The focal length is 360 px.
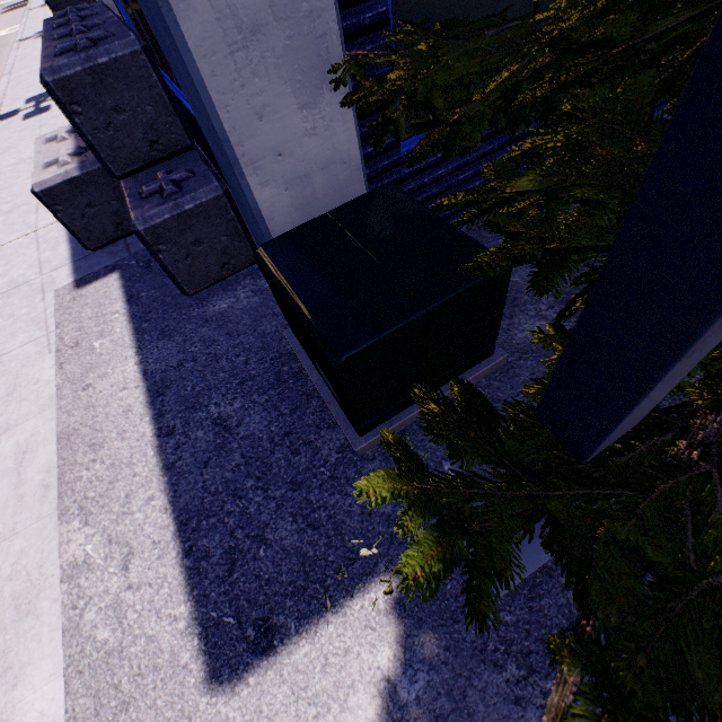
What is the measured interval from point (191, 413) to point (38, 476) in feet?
5.09

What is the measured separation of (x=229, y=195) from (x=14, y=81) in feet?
56.0

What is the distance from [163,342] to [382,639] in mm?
3502

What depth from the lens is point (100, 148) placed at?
365cm

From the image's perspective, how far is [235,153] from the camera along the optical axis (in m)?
2.42

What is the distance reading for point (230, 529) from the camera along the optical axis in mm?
2691

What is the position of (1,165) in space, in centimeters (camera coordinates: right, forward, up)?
(-795, 799, 433)

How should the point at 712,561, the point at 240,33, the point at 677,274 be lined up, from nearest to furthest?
1. the point at 677,274
2. the point at 712,561
3. the point at 240,33

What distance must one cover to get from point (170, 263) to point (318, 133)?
2.12 meters

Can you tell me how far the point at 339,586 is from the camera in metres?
2.36

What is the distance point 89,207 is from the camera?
4734mm

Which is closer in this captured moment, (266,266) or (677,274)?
(677,274)

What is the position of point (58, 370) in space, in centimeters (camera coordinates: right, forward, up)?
(-338, 403, -11)

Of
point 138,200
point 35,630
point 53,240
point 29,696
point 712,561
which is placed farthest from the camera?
point 53,240

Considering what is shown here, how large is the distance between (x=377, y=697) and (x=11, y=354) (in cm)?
539

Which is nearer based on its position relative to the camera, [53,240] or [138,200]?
[138,200]

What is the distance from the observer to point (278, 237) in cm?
280

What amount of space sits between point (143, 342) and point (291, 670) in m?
3.45

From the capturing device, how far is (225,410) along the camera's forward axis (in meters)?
3.33

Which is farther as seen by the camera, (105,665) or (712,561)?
(105,665)

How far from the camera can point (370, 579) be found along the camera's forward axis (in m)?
2.35

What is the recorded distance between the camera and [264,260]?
2.70 metres

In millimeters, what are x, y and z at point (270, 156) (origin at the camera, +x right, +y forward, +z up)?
(-638, 2537, 1439)
